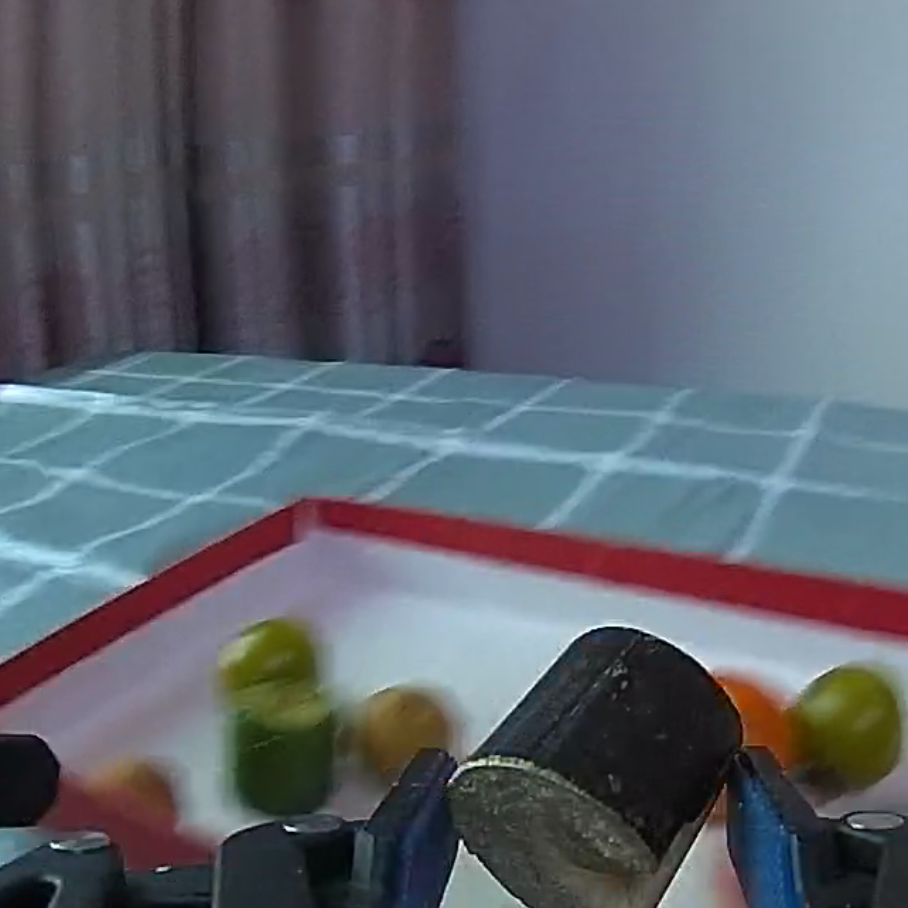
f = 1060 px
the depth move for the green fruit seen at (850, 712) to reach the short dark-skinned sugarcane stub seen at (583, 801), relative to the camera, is closer
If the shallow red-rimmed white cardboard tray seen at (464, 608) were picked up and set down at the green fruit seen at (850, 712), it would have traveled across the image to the right.
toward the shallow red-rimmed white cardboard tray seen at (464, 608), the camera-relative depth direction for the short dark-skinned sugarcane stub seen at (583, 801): farther
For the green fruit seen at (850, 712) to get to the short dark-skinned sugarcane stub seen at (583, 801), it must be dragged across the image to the left.
